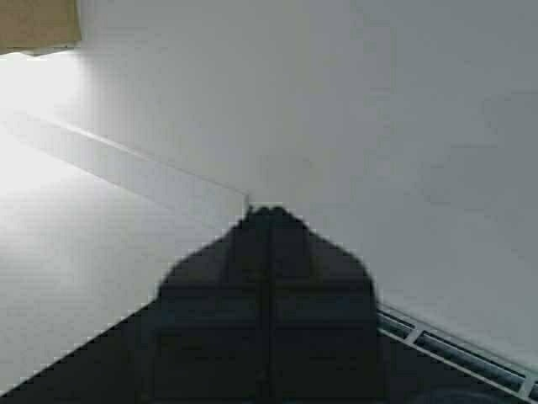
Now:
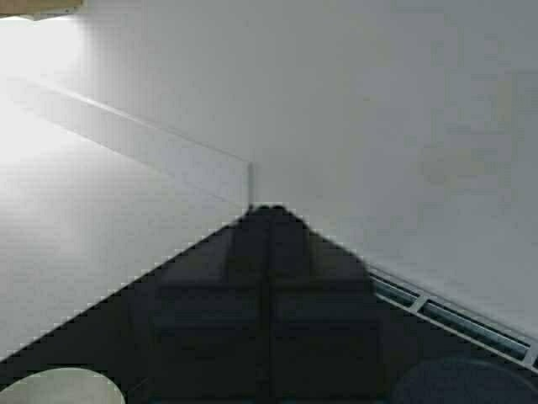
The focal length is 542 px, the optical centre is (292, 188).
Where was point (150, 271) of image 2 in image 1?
[149, 305]
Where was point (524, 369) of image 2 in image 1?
[524, 402]
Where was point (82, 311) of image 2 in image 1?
[82, 345]
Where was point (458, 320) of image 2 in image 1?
[458, 353]
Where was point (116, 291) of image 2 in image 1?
[116, 324]
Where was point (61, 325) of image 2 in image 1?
[61, 358]
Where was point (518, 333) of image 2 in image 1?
[519, 367]
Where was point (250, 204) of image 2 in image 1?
hidden
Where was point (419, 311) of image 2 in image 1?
[418, 345]
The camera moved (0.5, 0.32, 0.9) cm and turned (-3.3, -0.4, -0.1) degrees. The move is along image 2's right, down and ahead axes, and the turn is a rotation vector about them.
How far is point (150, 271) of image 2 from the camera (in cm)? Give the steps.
Same point in image 1: (149, 305)
Lens distortion: small
With the camera's turn undone = (149, 305) rotated by (3.3, 0.4, 0.1) degrees = (154, 272)
Disparity in x = 154 − 150 = 4 px, too small to triangulate
Depth by eye ≈ 88.0 cm
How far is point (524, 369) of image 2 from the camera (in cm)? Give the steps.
Same point in image 1: (524, 402)
Lens distortion: small
With the camera's turn undone = (524, 402) rotated by (3.3, 0.4, 0.1) degrees = (523, 368)
Disparity in x = 523 − 524 = -1 px, too small to triangulate
Depth by eye ≈ 71.8 cm
